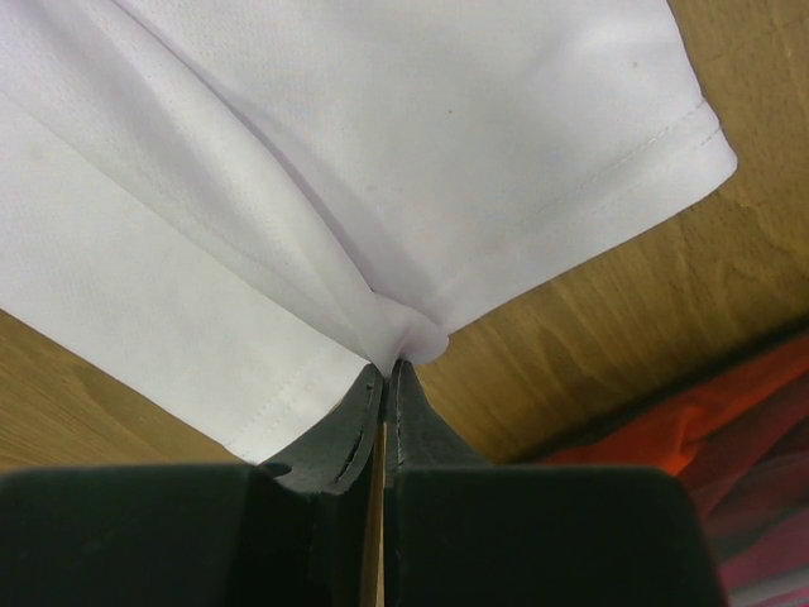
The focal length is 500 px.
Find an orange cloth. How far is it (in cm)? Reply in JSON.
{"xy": [664, 439], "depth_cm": 17.1}
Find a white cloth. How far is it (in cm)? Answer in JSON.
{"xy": [262, 196], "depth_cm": 14.0}
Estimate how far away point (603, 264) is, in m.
0.166
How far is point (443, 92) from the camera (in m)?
0.134
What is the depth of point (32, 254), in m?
0.155
